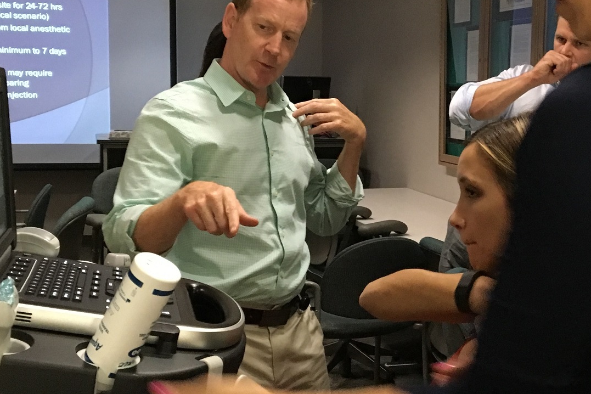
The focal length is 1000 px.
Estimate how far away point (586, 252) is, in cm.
81.7
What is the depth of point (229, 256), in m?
1.863
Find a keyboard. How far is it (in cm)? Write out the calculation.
Pixel: (68, 283)
Edges: (6, 273), (174, 303)
Span in pixels = sqrt((174 - 6)^2 + (303 - 273)^2) = 171 px
Actual span: about 21.5 cm
Distance = focal length * actual span / span in pixels = 1000 * 21.5 / 171 = 125.7 cm
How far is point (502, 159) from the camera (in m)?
1.649
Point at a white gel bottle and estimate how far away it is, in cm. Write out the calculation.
Pixel: (131, 316)
Edges: (95, 386), (162, 257)
Span in pixels = sqrt((162 - 95)^2 + (386 - 257)^2) = 145 px
Actual span: about 15.5 cm
Distance = focal length * actual span / span in pixels = 1000 * 15.5 / 145 = 106.9 cm
